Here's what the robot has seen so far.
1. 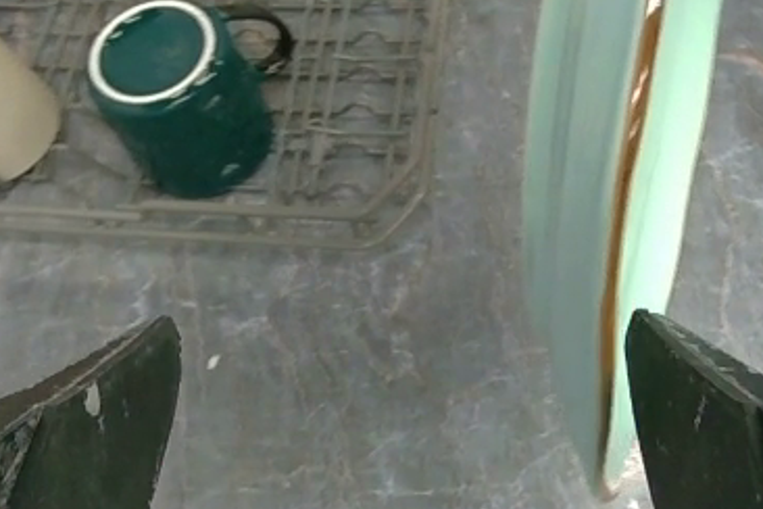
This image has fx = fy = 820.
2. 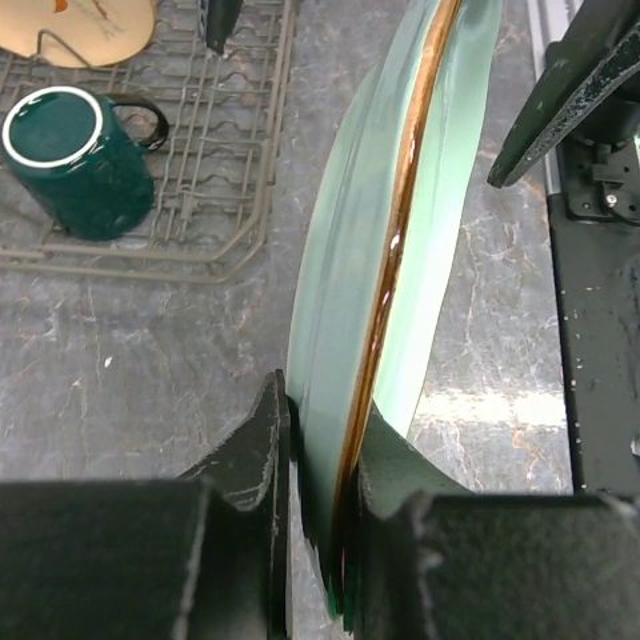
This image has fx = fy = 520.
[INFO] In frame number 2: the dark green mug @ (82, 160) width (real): 10.6 centimeters
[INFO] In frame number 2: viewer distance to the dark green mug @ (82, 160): 35.3 centimeters
